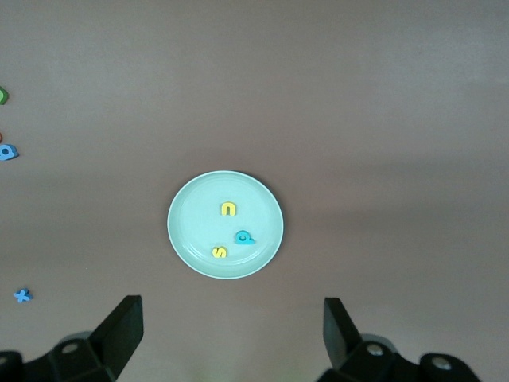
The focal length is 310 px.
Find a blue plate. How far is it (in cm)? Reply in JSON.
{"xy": [209, 228], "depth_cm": 54.9}
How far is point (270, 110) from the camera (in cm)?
49.7
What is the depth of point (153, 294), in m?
0.592
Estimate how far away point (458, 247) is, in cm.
55.4
